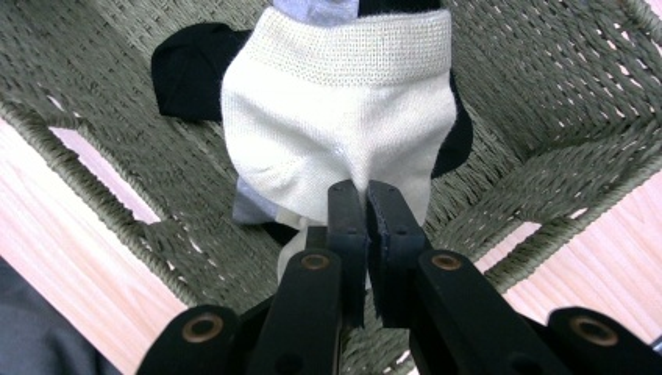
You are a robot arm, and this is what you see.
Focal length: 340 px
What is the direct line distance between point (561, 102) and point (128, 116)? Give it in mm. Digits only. 335
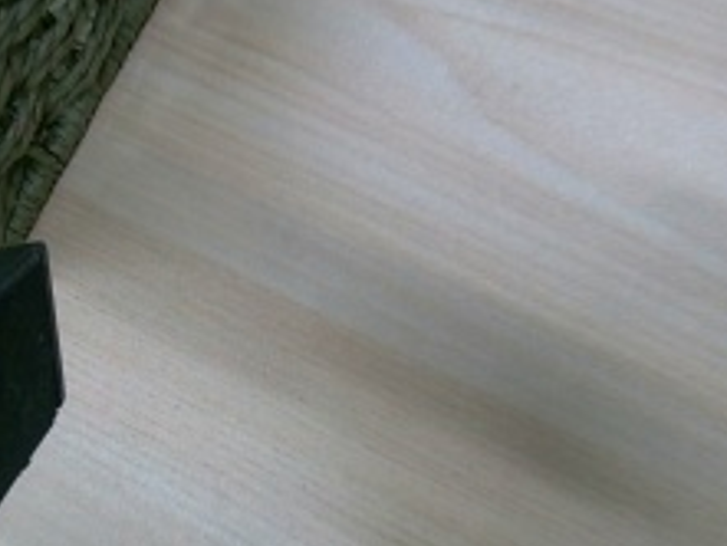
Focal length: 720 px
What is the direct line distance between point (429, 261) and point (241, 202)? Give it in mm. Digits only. 43
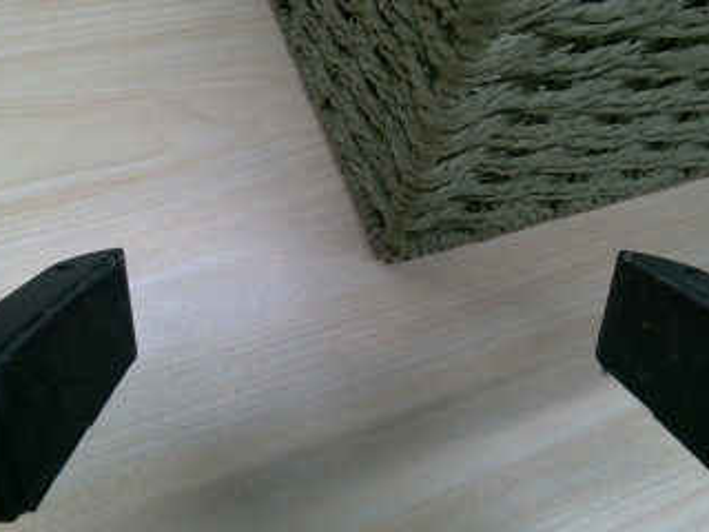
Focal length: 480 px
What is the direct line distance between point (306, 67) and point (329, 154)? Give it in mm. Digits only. 34
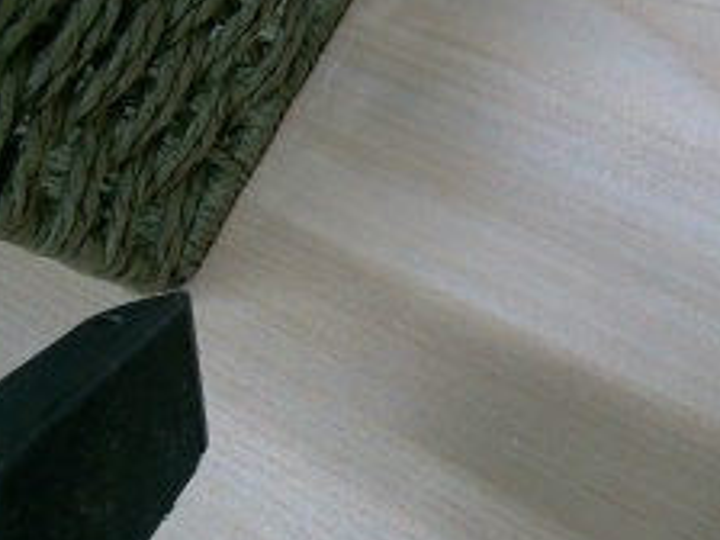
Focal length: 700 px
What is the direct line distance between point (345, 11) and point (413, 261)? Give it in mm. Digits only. 60
